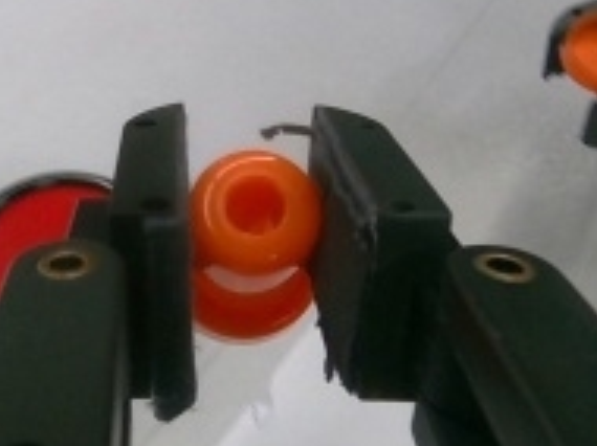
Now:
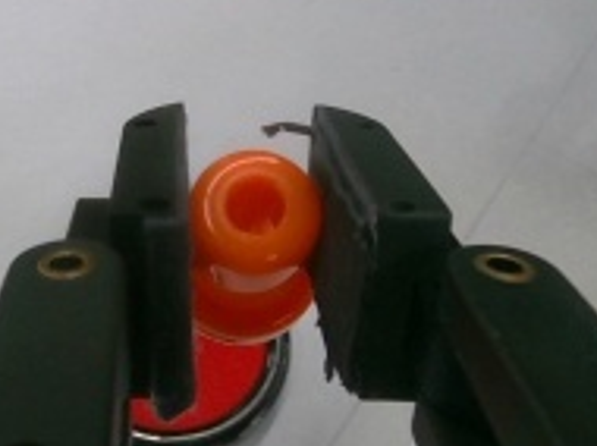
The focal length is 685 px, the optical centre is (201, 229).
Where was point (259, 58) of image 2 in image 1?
[167, 37]
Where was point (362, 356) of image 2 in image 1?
on the gripper
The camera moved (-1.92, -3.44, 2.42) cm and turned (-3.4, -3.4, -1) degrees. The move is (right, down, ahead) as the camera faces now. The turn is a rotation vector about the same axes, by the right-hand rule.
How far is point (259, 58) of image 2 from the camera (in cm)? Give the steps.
Same point in image 1: (167, 37)
Lens distortion: small
Without the rotation = (167, 37) rotated by (3.4, 3.4, 1) degrees = (211, -8)
Shift in y = -8 − 58 = -66 px
Pixels from centre = -8 − 229 = -237 px
Depth = (focal length × move down − pixels from centre × move ahead) / shift = (685 × (-3.44) − (-237) × 2.42) / (-66) = (-2356.4 − (-573.54)) / (-66) = -1782.86 / (-66) = 27.0 cm
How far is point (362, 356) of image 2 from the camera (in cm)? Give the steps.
Same point in image 1: it moves with the camera, so can't triangulate
Depth by eye ≈ 8.6 cm
